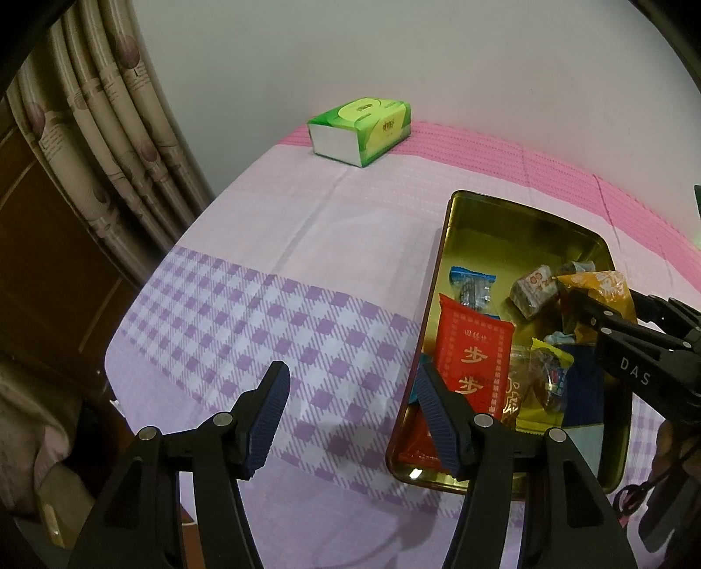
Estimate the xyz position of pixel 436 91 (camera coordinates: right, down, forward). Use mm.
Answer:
(145, -352, 344)

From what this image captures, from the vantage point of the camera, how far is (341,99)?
16.74 inches

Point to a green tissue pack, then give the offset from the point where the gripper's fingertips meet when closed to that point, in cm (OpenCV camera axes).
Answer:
(362,128), offset (1.3, -24.2, 15.5)

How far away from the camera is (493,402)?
0.133m

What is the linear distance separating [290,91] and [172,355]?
1.785 feet

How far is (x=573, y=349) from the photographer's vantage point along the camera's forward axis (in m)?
0.138

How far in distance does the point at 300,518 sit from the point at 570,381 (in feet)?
0.671

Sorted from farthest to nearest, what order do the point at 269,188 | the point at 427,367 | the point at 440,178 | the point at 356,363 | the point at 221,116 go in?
the point at 221,116
the point at 269,188
the point at 440,178
the point at 356,363
the point at 427,367

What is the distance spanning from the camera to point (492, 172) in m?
0.307

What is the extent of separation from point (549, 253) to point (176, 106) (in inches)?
38.13

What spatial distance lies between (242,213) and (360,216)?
0.493 ft

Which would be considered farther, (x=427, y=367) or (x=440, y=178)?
(x=440, y=178)

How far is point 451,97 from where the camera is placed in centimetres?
34.2

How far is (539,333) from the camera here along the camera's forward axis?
0.185 m

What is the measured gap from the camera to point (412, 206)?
27.8cm

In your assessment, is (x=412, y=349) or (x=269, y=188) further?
(x=269, y=188)

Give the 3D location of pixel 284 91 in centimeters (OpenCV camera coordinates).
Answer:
(-14.4, -44.1, 44.2)

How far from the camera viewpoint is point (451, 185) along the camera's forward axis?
11.61 inches
